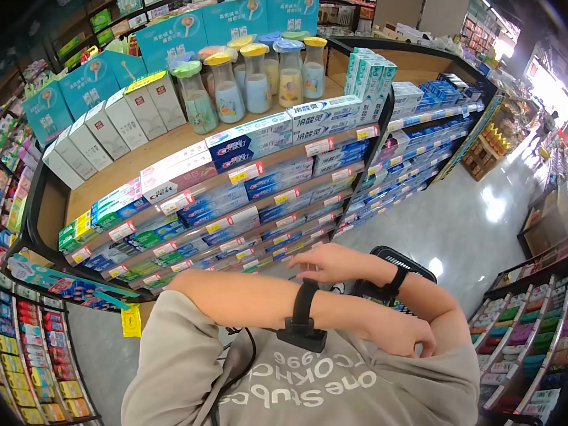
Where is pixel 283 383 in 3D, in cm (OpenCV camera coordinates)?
(0.0, 22.5, 22.4)

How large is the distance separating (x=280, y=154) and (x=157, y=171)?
13.31 inches

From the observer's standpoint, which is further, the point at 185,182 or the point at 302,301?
the point at 185,182

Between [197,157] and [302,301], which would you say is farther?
[197,157]

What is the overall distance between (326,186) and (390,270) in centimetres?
56.7

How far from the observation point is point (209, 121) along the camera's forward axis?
581mm

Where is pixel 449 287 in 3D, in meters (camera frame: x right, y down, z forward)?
(1.576, 0.704, 1.550)

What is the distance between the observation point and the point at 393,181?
1.237m

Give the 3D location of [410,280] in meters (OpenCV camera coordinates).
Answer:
(0.238, 0.125, 0.348)

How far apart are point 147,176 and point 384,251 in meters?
1.192

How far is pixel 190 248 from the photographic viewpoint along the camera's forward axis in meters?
0.804

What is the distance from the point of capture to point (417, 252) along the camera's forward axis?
5.450ft

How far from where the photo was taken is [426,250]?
5.523 feet

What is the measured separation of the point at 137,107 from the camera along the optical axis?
496mm

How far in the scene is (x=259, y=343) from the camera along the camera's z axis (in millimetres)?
398

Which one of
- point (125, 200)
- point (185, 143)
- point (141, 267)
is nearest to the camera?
point (125, 200)

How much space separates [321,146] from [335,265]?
37.7 centimetres

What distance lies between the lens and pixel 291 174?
70.5 cm

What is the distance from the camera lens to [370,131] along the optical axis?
656 mm

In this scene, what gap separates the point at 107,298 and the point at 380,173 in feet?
5.439

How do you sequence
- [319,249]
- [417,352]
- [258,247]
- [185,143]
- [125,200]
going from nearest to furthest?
[417,352] → [319,249] → [125,200] → [185,143] → [258,247]

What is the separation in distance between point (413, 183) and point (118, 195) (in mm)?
1835

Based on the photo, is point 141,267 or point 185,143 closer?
point 185,143
